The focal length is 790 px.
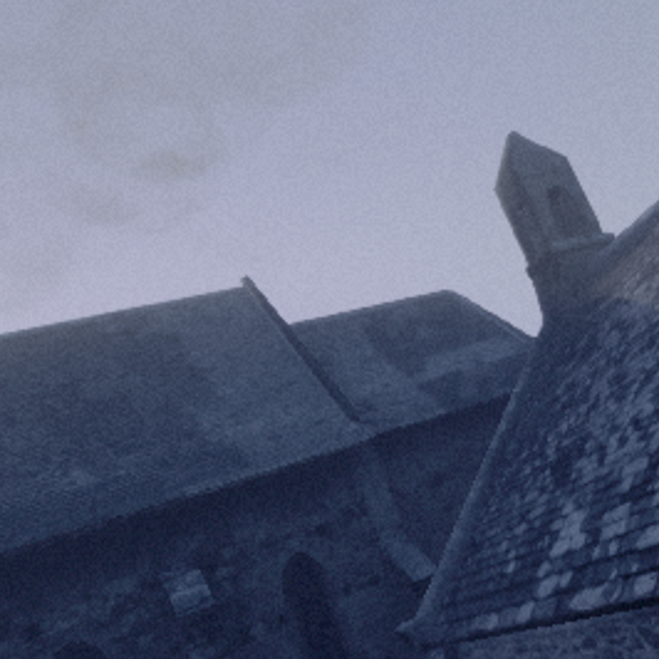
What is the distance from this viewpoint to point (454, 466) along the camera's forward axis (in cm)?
1885

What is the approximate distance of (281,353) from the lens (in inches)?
825

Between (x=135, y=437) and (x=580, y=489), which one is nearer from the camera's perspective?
(x=580, y=489)

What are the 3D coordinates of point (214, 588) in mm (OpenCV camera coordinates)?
(-2126, 5099, 16246)

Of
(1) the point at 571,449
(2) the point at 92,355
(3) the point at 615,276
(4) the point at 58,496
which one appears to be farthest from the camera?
(2) the point at 92,355

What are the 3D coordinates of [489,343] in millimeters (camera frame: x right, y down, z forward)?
(4615, 407, 22093)

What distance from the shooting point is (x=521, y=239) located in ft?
62.8

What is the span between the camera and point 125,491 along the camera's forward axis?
16767 mm

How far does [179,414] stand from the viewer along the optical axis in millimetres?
18872

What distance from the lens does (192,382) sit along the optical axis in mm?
19916

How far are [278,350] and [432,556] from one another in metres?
6.64

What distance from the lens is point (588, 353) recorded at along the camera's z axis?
14.7 meters

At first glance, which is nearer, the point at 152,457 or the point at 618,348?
the point at 618,348

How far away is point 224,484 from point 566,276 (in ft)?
28.7

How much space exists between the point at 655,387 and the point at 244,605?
9.39m

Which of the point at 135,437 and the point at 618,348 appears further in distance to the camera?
the point at 135,437

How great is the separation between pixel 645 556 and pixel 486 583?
194 inches

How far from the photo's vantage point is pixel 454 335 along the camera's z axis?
22549 mm

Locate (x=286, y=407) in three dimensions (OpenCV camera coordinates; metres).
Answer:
(-0.88, 1.84, 19.04)

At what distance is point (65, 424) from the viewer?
61.1ft

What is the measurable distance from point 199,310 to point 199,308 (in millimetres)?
135

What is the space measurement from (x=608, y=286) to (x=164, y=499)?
9.85 meters

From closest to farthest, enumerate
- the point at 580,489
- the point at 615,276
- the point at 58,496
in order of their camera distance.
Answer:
the point at 580,489 < the point at 615,276 < the point at 58,496
